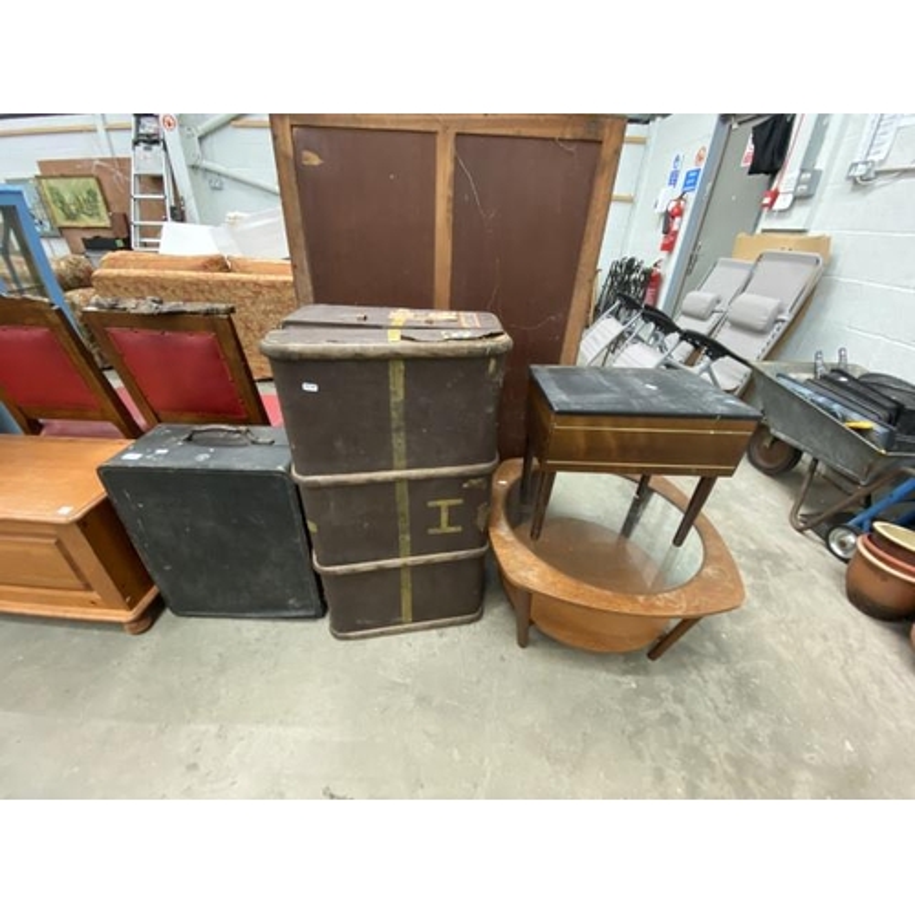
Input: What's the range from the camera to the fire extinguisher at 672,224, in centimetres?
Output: About 393.4 centimetres.
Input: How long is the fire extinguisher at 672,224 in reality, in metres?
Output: About 0.432 metres.
